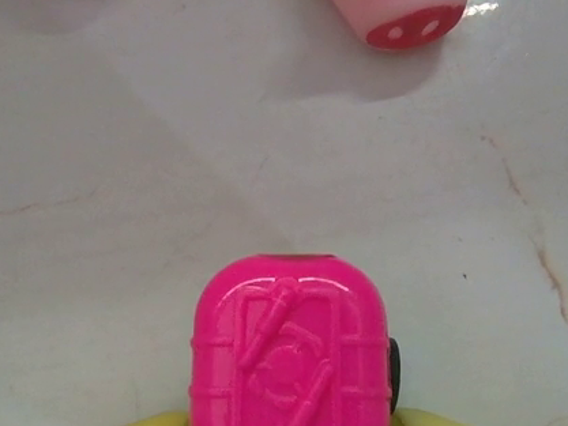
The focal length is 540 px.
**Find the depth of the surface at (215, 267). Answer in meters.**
0.099 m

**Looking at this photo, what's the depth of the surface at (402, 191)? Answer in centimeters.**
10.1 cm

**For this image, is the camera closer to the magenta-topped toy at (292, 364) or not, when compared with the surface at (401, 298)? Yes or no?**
Yes

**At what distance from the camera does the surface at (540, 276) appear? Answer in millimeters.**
97 mm

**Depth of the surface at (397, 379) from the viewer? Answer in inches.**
3.6 in

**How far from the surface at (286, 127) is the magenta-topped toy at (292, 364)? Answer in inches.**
2.1 in

